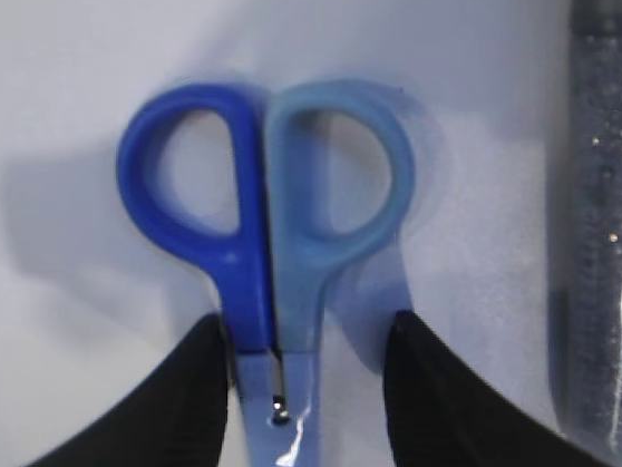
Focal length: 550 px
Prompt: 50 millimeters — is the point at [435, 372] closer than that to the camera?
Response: Nope.

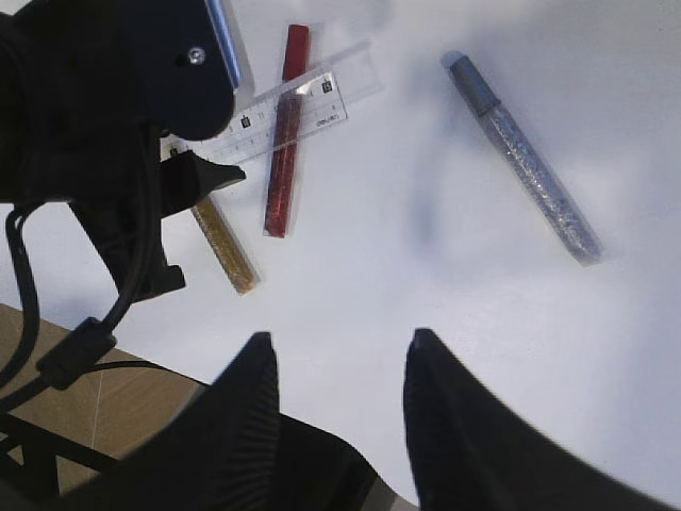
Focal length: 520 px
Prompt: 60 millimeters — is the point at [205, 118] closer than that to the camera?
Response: Nope.

